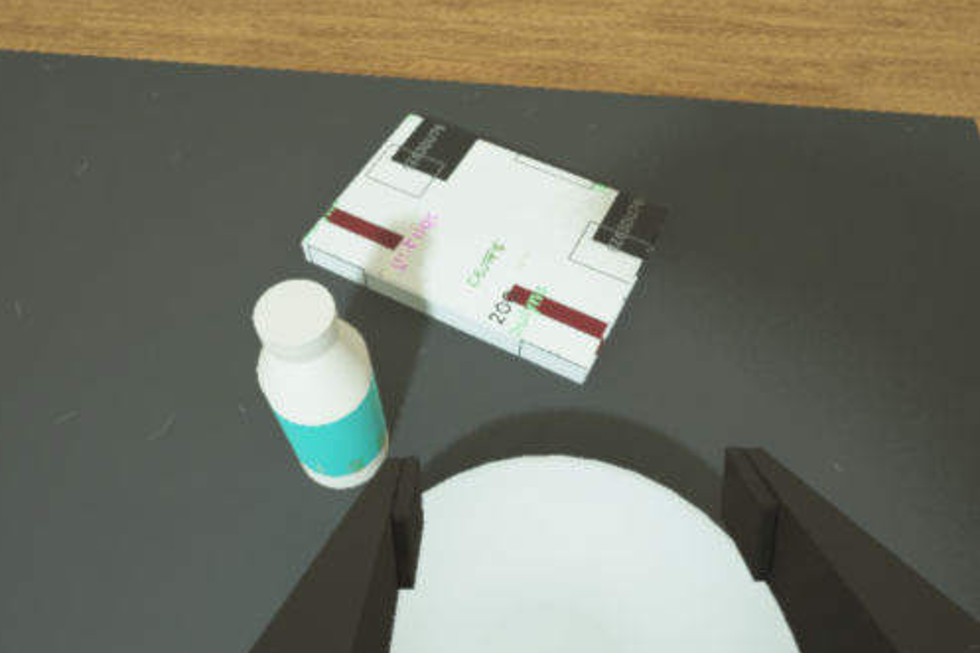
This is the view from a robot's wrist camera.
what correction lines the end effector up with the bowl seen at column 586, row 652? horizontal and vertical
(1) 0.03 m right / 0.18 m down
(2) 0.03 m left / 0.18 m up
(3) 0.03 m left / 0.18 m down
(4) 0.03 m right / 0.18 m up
1
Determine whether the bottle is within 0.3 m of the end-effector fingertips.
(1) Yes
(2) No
1
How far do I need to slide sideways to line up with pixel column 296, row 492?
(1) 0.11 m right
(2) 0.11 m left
2
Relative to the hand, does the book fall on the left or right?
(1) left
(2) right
1
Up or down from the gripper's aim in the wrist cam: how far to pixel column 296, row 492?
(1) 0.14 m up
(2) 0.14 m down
2
